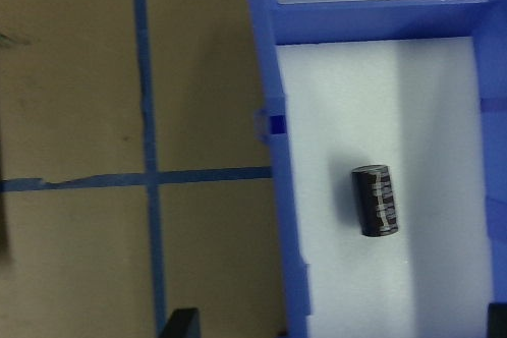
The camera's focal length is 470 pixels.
Does the extended centerline of the gripper come within 2.5 cm of the capacitor? Answer in JSON.
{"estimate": false}
Distance the end effector must still advance to come level with the capacitor? Use cm. Answer in JSON.
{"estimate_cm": 21.5}
